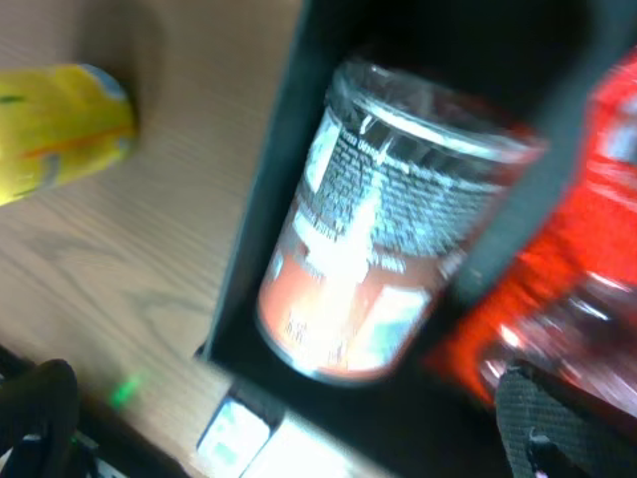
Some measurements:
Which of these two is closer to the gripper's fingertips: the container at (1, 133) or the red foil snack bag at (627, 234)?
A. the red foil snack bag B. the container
A
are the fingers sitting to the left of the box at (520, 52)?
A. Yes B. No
A
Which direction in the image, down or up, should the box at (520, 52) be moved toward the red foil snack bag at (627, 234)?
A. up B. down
B
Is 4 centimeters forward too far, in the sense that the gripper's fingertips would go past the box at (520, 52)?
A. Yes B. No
B
